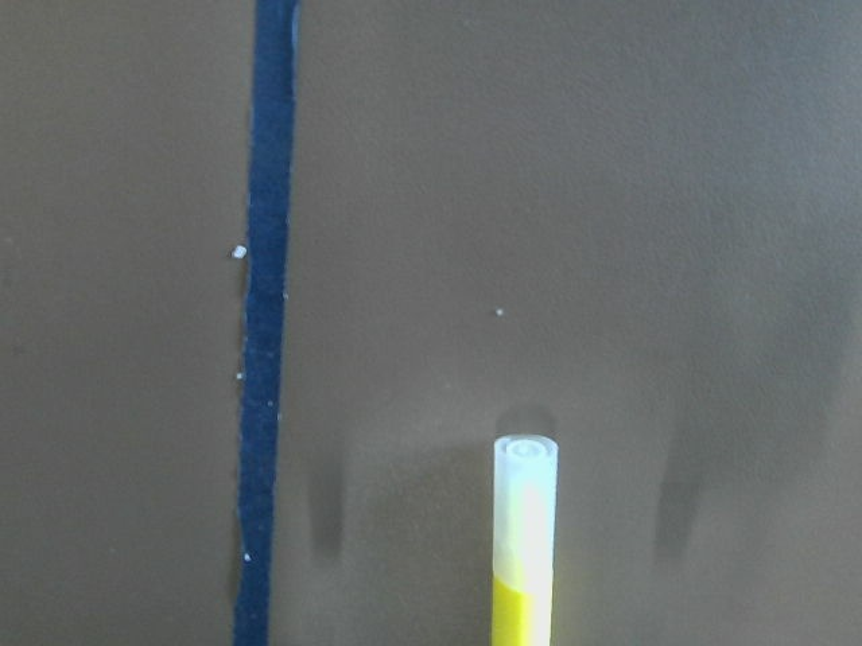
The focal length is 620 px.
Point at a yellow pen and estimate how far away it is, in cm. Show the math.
Pixel: (525, 458)
Endpoints: (492, 539), (553, 541)
Size in the image = √((553 - 492)² + (541 - 539)²) = 61 px
Real size ≈ 1.6 cm
Depth = focal length × real size / size in the image = 620 × 1.6 / 61 = 16.3 cm
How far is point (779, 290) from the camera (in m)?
0.15
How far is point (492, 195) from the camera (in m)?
0.14
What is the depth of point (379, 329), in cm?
15.4
